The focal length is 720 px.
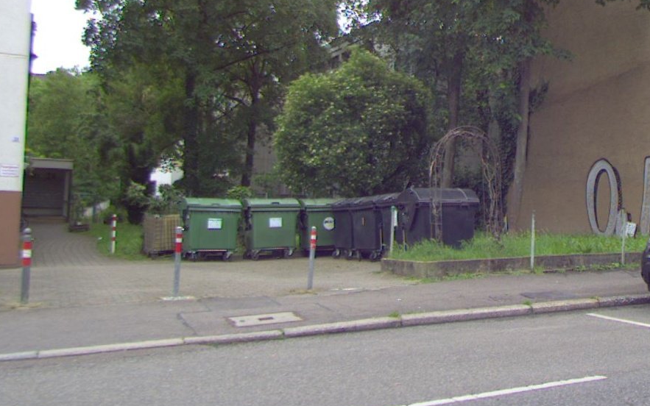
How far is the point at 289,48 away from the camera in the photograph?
35520mm

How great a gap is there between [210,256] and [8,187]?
170 inches

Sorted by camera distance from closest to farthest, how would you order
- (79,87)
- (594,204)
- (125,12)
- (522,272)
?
(522,272)
(594,204)
(125,12)
(79,87)

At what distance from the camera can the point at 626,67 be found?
1774cm

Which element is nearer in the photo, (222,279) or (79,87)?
(222,279)

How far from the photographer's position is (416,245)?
472 inches

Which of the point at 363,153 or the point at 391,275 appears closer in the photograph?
the point at 391,275

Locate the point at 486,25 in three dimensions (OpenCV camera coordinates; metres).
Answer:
(3.54, -3.77, 15.53)

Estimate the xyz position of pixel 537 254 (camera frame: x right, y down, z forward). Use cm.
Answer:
(358, 86, 1188)

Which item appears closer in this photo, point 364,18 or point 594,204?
point 594,204

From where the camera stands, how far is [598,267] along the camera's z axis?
11637mm

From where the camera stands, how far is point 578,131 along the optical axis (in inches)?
770

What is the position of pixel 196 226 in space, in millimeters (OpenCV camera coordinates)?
(-2865, 512, 17730)

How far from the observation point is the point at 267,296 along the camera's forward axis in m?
9.64

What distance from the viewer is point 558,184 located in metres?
20.5

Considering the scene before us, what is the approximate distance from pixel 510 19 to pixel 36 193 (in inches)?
1291

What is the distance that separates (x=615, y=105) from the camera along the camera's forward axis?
59.2 ft

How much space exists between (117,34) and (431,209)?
20110 mm

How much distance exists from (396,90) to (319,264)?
1033 cm

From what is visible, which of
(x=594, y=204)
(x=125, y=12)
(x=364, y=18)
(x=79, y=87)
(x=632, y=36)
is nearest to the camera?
(x=632, y=36)

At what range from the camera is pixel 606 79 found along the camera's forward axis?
1839 centimetres

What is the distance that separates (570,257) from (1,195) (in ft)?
38.3

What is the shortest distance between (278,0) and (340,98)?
23.6 feet
